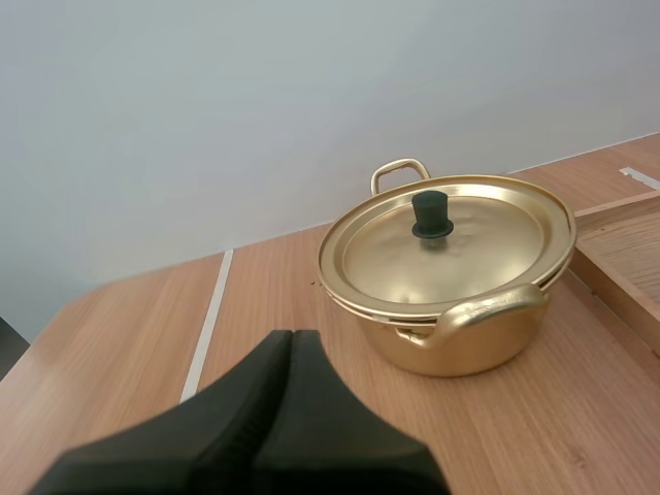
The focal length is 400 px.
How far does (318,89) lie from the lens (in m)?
0.407

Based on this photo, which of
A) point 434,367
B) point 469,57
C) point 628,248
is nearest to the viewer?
point 434,367

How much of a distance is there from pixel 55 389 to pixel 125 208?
0.666ft

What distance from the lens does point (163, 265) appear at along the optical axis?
0.510 metres

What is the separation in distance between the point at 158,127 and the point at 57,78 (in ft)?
0.322

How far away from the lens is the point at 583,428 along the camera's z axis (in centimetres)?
21.2

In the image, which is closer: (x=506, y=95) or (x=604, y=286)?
(x=604, y=286)

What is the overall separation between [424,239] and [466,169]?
0.244 meters

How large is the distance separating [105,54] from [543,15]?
16.62 inches

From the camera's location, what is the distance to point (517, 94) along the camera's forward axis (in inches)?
16.76

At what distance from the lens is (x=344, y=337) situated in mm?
319

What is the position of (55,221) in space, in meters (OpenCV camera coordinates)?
(-0.332, -0.030, 0.467)

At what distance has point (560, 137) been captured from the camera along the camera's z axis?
1.500ft

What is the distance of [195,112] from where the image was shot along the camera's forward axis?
1.349ft

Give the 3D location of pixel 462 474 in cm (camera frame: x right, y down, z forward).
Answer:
(6.6, 12.0, 20.9)

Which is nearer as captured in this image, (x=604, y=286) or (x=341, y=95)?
(x=604, y=286)

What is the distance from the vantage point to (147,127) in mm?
416

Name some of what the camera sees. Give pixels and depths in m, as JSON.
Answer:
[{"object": "black knob", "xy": [432, 215], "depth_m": 0.258}]
